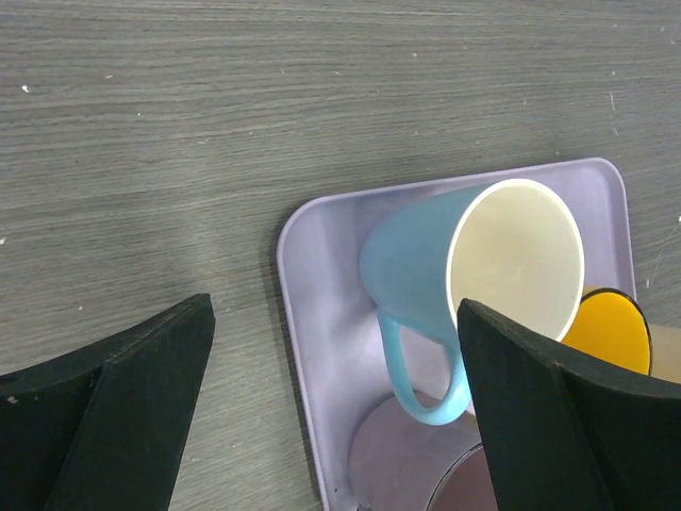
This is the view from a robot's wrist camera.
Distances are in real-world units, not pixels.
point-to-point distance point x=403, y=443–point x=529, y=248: 122 millimeters
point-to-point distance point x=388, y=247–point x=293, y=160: 80 millimeters
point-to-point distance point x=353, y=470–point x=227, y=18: 273 millimeters
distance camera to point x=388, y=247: 222 millimeters
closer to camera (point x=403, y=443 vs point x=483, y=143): point x=403, y=443
